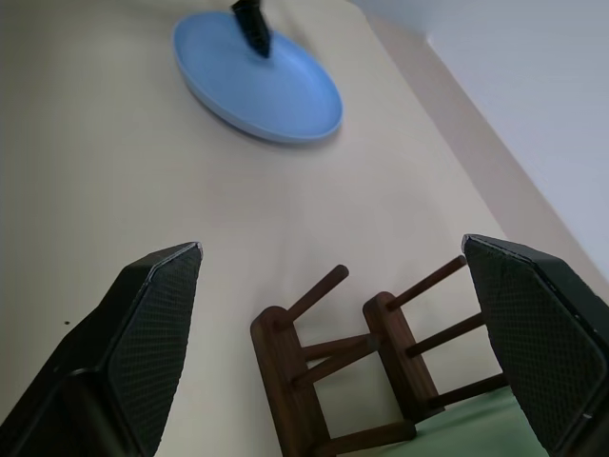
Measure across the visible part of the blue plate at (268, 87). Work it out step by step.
Actual span ~ 18.8 cm
Opposite edges: (176, 25), (334, 131)
Span in pixels = sqrt((334 - 176)**2 + (131 - 25)**2) = 190 px
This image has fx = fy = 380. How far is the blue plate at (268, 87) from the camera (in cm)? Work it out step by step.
Distance from the camera = focal length * actual span / span in pixels = 380 * 18.8 / 190 = 37.6 cm
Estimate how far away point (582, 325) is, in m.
0.061
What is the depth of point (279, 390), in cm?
22.6
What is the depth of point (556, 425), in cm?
6.8
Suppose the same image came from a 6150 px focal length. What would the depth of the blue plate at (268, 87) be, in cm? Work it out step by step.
Distance from the camera = focal length * actual span / span in pixels = 6150 * 18.8 / 190 = 608.5 cm
